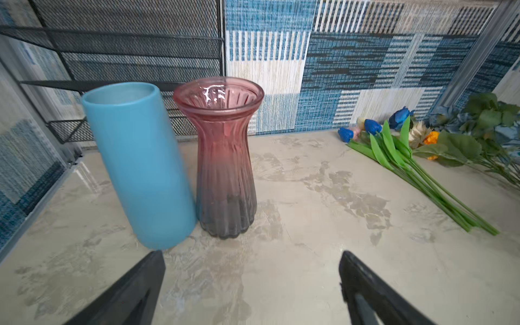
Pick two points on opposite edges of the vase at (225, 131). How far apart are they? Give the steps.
True size ≈ 21.8 cm
Opposite edges: (215, 77), (245, 230)
Apparent size = √((245 - 215)² + (230 - 77)²) = 156 px
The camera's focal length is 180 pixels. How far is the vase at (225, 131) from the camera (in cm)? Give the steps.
Distance = focal length · true size / apparent size = 180 · 21.8 / 156 = 25.2 cm
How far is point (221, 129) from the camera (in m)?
0.194
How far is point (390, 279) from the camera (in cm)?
26.3
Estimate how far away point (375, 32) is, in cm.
49.1
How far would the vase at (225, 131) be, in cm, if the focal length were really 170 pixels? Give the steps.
Distance = focal length · true size / apparent size = 170 · 21.8 / 156 = 23.8 cm
